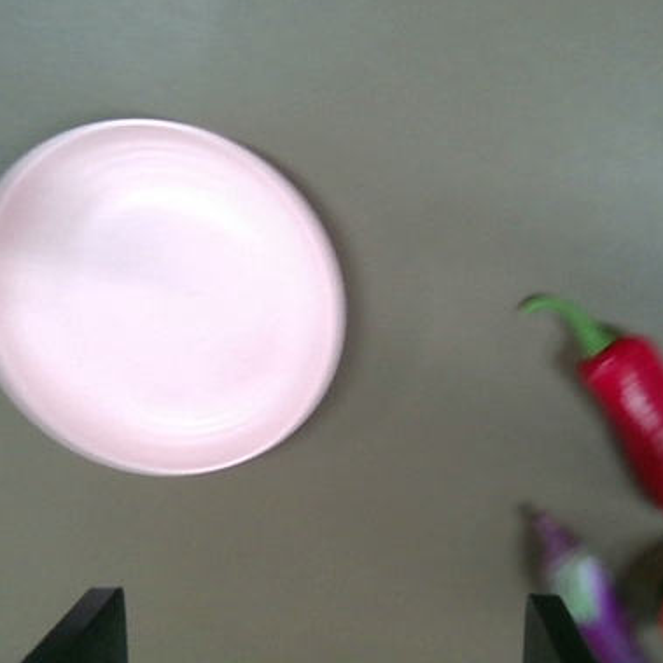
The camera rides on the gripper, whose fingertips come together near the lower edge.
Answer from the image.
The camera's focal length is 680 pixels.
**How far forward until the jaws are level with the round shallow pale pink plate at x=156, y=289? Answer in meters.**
0.227 m

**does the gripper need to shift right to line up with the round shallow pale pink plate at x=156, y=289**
no

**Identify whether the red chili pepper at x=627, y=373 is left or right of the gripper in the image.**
right

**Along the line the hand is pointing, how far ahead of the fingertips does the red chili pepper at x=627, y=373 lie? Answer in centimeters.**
21.4 cm

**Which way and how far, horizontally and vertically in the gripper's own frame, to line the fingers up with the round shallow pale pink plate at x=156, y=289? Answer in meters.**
0.110 m left and 0.092 m up

